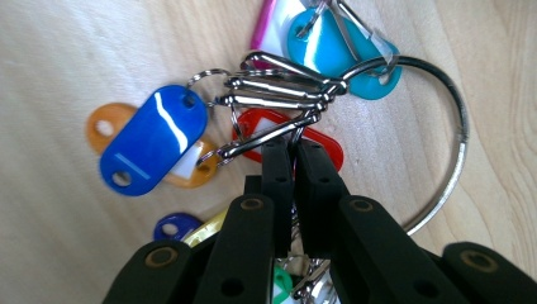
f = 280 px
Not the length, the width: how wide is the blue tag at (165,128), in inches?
About 0.9 in across.
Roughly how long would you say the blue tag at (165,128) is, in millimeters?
It's 47 mm long.
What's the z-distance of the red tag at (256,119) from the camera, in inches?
The camera is 3.5 in from the red tag at (256,119).
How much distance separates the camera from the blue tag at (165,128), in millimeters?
Its depth is about 98 mm.
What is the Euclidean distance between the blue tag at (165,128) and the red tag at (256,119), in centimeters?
Around 3.4 cm, point to point.
